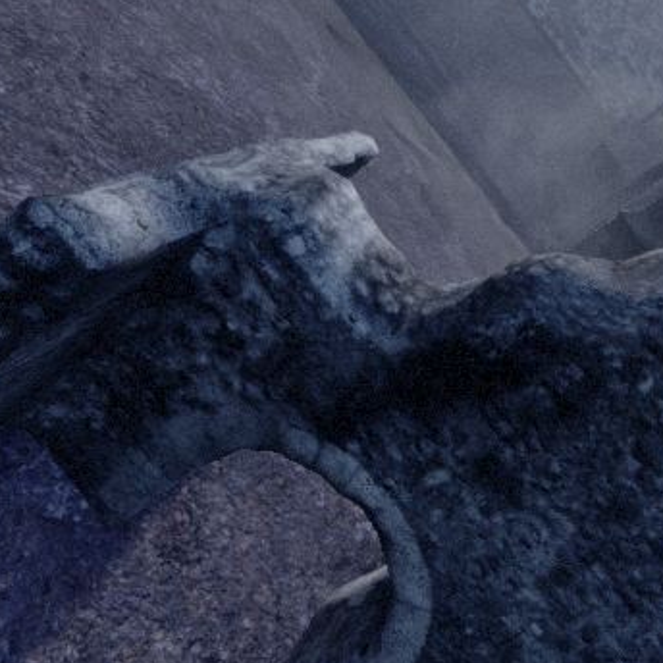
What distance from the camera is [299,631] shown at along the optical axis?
13.8 ft

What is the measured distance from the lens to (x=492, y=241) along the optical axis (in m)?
11.5

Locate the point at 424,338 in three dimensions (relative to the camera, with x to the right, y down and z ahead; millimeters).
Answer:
(411, 20, 2650)

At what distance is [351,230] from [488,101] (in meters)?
19.6

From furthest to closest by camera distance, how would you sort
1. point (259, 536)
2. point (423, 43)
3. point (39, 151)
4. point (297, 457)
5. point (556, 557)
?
point (423, 43)
point (39, 151)
point (259, 536)
point (297, 457)
point (556, 557)

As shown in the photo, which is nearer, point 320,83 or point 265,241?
point 265,241

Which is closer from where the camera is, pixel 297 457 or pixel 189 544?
pixel 297 457

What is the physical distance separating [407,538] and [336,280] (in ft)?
4.06

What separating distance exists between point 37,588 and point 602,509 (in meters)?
2.58

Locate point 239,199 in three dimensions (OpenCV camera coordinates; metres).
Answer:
(-0.38, -0.58, 2.70)

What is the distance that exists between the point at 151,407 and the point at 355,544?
222 cm

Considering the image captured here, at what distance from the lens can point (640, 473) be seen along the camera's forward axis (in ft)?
8.01

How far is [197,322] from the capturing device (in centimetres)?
293

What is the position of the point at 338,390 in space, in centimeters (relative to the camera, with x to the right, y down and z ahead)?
(5, 24, 283)

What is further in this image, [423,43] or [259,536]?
[423,43]

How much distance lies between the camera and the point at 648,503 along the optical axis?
8.08ft

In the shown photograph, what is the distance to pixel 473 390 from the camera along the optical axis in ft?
8.54

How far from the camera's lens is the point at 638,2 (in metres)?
23.0

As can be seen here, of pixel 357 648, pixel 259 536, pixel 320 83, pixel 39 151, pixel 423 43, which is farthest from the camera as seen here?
pixel 423 43

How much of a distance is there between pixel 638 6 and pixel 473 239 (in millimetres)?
20432

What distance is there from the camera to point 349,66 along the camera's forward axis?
10.8 m

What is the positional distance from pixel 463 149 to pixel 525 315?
12.3 m

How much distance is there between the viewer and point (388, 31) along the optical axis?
1453 cm
